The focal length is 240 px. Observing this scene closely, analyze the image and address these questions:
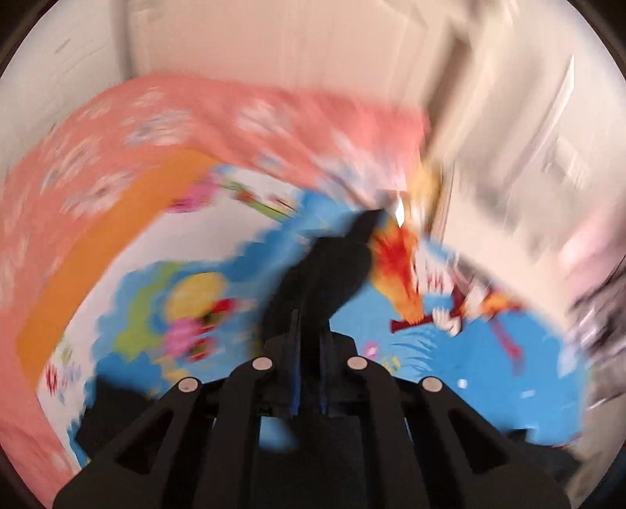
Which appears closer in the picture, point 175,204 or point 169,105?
point 175,204

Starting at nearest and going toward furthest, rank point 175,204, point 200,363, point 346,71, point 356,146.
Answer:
point 200,363 → point 175,204 → point 356,146 → point 346,71

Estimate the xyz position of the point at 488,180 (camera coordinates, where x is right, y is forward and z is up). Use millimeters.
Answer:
(498, 526, 219)

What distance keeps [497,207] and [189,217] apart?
0.674m

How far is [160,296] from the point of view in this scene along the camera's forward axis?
26.4 centimetres

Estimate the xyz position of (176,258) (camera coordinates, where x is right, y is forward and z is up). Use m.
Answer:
(-0.185, 0.293, 0.000)

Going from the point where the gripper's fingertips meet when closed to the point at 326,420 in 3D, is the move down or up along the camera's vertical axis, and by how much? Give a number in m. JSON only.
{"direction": "down", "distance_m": 0.118}

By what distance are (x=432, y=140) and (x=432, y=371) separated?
57.9 centimetres

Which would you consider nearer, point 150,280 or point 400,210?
point 150,280

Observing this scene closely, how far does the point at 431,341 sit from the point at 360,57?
2.196 feet

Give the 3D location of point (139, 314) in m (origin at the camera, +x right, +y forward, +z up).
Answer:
(-0.221, 0.245, -0.072)

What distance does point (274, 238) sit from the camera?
329 millimetres

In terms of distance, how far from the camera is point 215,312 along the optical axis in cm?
26.6

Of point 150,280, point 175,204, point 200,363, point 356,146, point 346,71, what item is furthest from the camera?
point 346,71

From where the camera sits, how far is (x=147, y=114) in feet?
1.709

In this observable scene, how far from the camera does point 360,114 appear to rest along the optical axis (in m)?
0.455

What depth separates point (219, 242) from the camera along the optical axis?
317 mm

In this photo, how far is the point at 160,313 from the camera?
0.253 metres

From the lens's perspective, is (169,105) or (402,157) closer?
(402,157)

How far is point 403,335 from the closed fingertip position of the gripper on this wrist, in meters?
0.186

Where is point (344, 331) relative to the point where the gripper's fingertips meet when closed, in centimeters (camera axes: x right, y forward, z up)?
(3.7, 13.7, -5.0)

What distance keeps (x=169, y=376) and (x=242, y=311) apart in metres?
0.122

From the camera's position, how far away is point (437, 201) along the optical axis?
45.0cm

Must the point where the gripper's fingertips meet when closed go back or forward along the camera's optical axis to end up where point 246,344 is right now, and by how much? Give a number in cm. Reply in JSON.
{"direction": "forward", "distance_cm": 12.0}

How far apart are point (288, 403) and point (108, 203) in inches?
19.61

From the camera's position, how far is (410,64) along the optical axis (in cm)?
42.2

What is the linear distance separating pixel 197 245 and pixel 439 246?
359 mm
